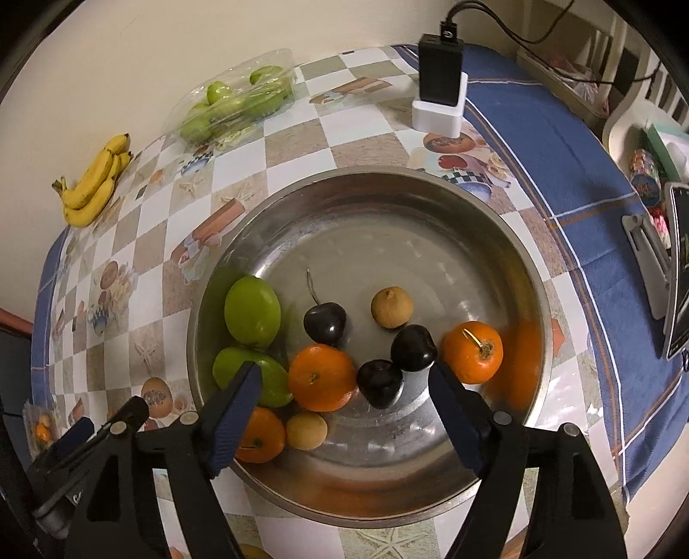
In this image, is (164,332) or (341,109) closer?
(164,332)

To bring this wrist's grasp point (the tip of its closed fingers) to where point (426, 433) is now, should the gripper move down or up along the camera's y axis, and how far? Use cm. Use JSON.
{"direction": "down", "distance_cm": 5.2}

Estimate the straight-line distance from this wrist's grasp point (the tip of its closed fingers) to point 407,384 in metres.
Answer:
0.054

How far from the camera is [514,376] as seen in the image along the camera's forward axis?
5.20 inches

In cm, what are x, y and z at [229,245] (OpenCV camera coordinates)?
(-8.3, -3.7, 17.9)

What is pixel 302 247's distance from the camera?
20.0cm

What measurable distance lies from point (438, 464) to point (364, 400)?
66 millimetres

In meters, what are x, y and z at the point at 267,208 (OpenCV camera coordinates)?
(-0.056, -0.064, 0.182)

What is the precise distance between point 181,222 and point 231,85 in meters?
0.244

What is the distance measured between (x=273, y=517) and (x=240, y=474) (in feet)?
0.196

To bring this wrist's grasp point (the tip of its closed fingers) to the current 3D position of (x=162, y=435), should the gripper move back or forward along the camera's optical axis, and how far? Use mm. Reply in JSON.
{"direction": "back", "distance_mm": 69}

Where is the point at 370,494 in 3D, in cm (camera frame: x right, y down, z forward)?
(1.7, 12.2, 12.9)

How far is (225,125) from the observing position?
0.267 meters

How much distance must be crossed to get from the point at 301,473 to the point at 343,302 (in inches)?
4.80

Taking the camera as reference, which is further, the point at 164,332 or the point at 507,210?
the point at 164,332

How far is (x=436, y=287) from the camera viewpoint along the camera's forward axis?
173 mm

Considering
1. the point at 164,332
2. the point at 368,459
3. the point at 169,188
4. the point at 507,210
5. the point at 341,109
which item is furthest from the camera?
the point at 169,188

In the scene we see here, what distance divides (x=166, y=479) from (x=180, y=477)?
0.720ft

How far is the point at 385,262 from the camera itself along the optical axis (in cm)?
18.5

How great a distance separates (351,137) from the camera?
0.231m

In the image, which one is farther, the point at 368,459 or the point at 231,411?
the point at 368,459

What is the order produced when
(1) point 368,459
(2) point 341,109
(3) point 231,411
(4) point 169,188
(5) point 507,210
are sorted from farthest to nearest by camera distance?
(4) point 169,188 → (2) point 341,109 → (5) point 507,210 → (1) point 368,459 → (3) point 231,411

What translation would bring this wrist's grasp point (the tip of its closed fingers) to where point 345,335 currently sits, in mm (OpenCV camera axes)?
(0, -10, 47)

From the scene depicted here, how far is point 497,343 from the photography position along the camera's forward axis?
12.8 cm

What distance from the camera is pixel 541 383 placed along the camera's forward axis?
111 millimetres

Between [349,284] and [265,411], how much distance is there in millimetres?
102

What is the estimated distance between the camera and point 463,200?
0.505ft
